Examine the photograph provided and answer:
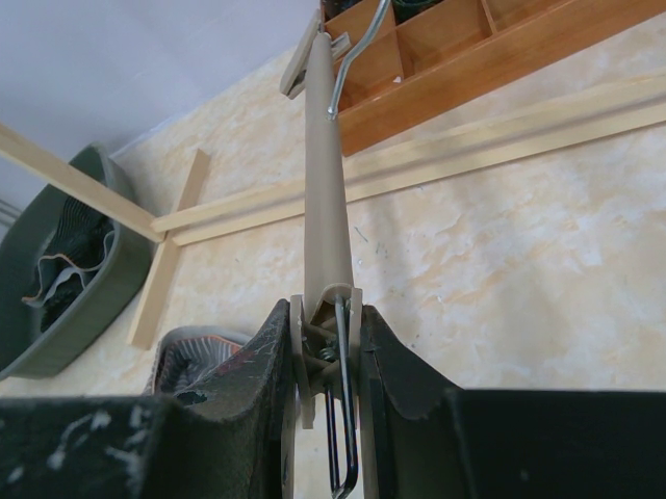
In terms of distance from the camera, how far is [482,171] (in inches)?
14.34

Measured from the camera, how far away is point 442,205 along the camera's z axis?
1.214 feet

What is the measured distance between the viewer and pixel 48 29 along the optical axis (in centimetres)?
63.5

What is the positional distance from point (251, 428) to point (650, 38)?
1.371ft

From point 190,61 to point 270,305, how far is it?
0.444 metres

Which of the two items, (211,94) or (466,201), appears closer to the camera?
(466,201)

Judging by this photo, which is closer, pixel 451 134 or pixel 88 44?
pixel 451 134

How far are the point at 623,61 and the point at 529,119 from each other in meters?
0.103

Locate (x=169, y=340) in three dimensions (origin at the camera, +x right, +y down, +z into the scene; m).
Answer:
(-0.145, 0.081, 0.402)

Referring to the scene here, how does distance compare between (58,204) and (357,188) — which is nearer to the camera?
(357,188)

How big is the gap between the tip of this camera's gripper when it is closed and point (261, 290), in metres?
0.303

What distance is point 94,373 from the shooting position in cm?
53.4

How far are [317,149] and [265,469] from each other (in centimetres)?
13.7

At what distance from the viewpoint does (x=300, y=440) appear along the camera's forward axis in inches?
13.43

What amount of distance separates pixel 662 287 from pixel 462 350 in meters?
0.125

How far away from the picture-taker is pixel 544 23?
0.346 metres

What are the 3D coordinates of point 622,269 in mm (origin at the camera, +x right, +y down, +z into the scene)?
(180, 13, 272)

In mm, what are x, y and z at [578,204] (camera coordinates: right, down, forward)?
(171, -32, 306)

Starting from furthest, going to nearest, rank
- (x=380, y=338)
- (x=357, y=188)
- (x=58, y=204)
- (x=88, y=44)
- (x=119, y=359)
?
(x=58, y=204) → (x=88, y=44) → (x=119, y=359) → (x=357, y=188) → (x=380, y=338)

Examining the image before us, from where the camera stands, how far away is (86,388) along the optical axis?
52.8 cm

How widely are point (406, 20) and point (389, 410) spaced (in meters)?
0.464

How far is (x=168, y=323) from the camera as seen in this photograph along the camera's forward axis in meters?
0.501

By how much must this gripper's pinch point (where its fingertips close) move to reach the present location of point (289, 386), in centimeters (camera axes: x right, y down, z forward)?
(-1.1, 1.3, -3.6)

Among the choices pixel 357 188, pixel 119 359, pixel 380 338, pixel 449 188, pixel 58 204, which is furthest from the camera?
pixel 58 204

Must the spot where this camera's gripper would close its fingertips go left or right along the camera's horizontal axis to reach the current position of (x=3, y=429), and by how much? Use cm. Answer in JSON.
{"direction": "left", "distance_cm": 2.4}

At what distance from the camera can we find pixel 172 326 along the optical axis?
1.618ft

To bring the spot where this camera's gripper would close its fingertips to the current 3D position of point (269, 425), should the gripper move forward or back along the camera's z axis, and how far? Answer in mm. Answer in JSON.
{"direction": "back", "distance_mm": 68}
